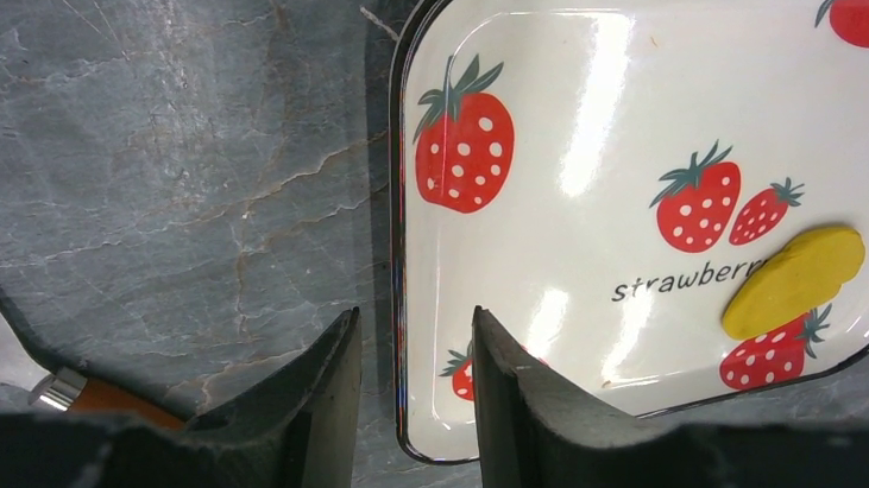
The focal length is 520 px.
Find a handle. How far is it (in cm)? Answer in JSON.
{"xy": [74, 392], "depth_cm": 20.7}
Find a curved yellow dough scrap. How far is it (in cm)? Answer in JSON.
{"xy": [799, 279], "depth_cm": 30.0}
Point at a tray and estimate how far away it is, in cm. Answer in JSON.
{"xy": [617, 77], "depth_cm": 20.2}
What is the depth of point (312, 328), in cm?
23.9
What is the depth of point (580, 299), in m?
0.272
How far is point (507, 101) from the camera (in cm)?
19.6
